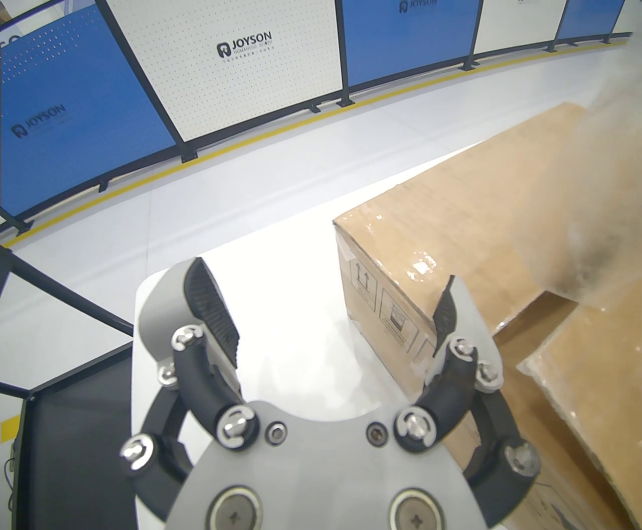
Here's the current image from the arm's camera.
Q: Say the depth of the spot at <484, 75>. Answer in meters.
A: 2.244
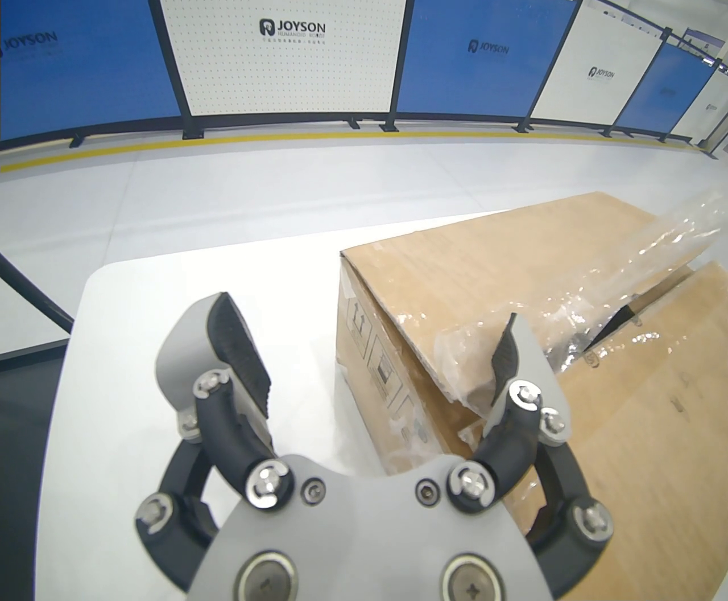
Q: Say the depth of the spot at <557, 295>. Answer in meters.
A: 0.155
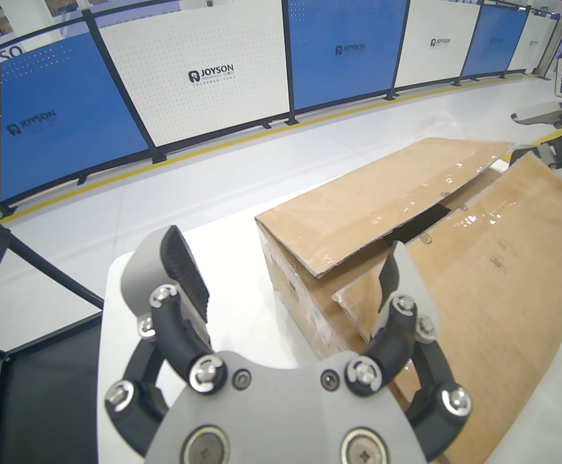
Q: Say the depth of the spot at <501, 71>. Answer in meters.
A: 3.182
